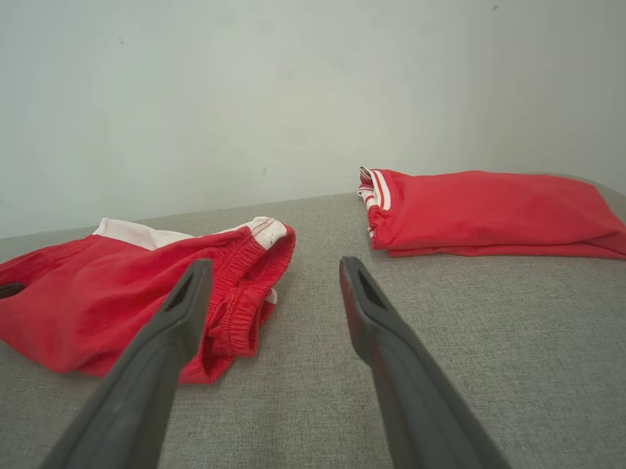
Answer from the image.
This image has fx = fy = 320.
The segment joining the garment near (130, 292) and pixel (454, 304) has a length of twenty-two centimetres.
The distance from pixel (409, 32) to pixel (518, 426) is fifty-one centimetres.
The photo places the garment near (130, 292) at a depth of twenty centimetres.
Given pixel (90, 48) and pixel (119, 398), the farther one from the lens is pixel (90, 48).
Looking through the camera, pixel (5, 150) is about fifty-four centimetres away.
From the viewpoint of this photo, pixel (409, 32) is forty-nine centimetres away.
